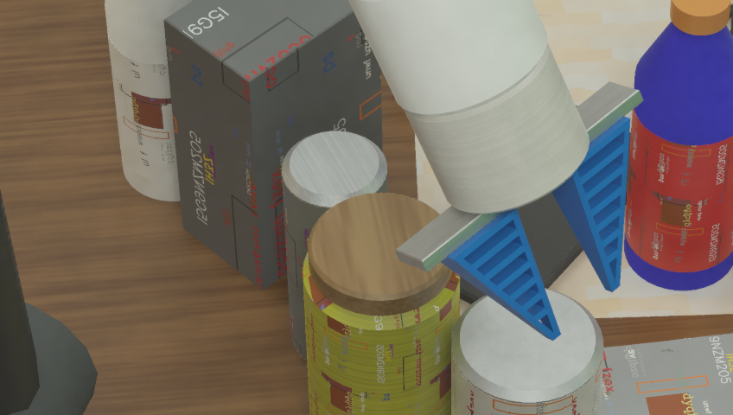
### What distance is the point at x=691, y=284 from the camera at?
Maybe 1.64m.

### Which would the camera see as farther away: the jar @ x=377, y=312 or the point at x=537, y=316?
The jar @ x=377, y=312 sits farther back.

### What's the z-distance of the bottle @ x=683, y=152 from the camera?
Maybe 1.57m.

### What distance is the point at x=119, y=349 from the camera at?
Depth: 1.63m.

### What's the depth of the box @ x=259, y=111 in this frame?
Around 1.56m.

